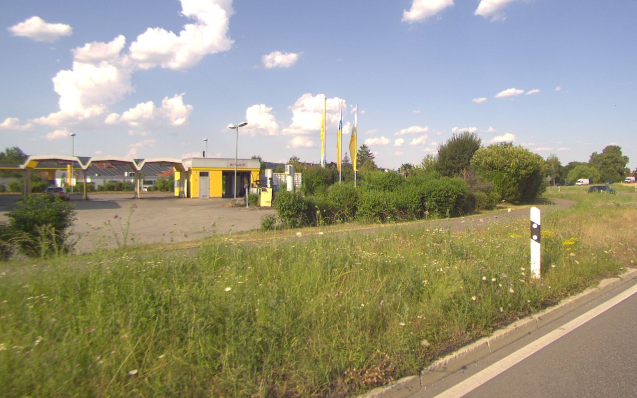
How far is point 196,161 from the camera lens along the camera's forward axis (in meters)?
45.9

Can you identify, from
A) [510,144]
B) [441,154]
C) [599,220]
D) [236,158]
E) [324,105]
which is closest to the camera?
[599,220]

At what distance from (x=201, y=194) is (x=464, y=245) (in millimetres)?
42975

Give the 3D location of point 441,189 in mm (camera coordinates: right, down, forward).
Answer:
(5337, -374, 17332)

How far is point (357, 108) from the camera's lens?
3973 cm

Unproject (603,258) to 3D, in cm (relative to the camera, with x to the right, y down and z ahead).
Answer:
(461, 94, 641)

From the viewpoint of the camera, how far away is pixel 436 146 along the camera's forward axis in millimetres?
67707

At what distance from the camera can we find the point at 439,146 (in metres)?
67.2

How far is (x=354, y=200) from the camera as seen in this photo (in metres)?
15.8

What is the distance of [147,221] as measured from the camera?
22.1 metres

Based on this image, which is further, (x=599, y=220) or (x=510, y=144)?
(x=510, y=144)

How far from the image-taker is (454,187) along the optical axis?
58.4ft

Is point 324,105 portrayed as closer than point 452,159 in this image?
Yes

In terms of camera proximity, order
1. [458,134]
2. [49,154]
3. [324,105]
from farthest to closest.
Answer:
[458,134], [49,154], [324,105]

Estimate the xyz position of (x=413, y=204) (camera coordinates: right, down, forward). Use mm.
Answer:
(3933, 212, 16768)

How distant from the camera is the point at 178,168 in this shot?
4849 centimetres

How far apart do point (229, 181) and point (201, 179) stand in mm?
13053

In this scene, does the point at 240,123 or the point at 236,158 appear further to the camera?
the point at 236,158

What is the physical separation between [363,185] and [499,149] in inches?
549

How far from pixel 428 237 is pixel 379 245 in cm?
101

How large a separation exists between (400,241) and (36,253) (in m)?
7.81

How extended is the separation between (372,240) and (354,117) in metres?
34.0

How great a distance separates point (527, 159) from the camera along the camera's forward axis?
26.0m
